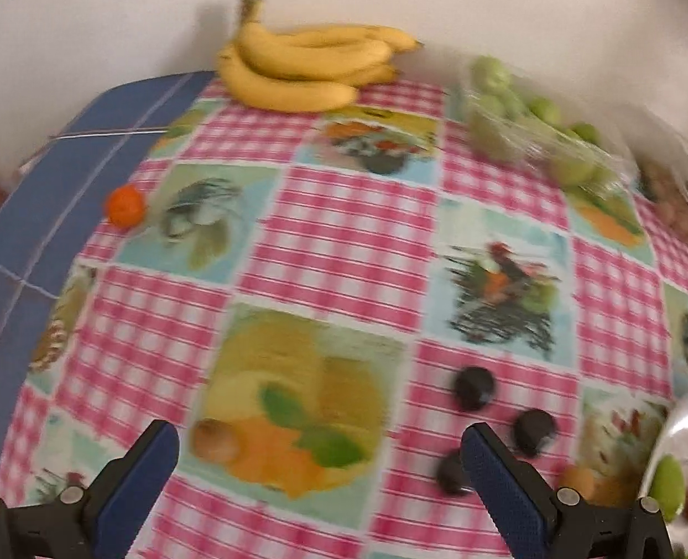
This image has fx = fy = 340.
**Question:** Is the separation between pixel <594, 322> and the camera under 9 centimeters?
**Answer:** No

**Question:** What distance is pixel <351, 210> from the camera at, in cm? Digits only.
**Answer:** 25.0

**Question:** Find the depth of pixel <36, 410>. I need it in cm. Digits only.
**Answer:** 16.8

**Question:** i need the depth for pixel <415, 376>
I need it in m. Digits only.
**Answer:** 0.190

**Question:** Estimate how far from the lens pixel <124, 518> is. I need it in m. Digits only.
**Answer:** 0.054

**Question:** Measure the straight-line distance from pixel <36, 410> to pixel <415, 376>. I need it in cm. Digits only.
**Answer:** 28.6

